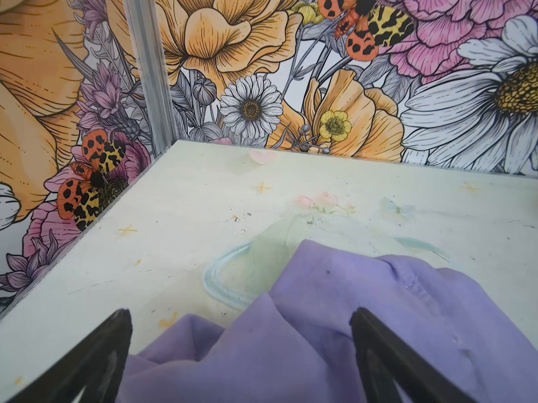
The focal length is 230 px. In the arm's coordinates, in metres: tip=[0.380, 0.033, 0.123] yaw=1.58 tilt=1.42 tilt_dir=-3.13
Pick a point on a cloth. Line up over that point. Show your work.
Cloth: at (282, 356)
Spot straight below the gripper: (240, 356)
Error right in the image ≈ 0.022 m
Error up in the image ≈ 0.002 m
Image right, in the arm's axes = (cos(yaw), sin(yaw)) = (cos(1.58), sin(1.58)) = (-0.009, 1.000)
Image up, in the arm's axes = (-sin(yaw), cos(yaw)) = (-1.000, -0.009)
Move = error right * image right + error up * image up = 0.022 * (-0.009, 1.000) + 0.002 * (-1.000, -0.009) = (-0.002, 0.022) m
Target = tip + move = (0.380, 0.033) + (-0.002, 0.022) = (0.378, 0.055) m
Length of the move = sqrt((-0.002)^2 + 0.022^2) = 0.022 m
Lined up before moving (within 0.02 m)? 0.022 >= 0.02, so no
